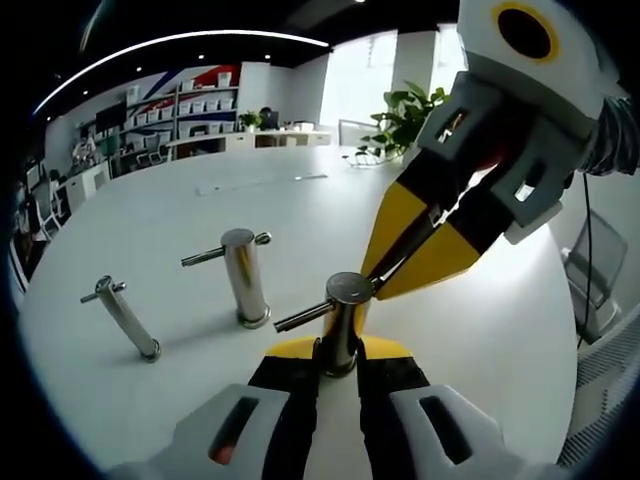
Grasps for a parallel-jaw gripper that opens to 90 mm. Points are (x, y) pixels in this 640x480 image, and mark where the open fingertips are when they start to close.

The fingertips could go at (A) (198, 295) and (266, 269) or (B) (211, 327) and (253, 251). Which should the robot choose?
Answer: B

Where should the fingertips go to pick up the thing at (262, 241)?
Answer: [[208, 268], [277, 306]]

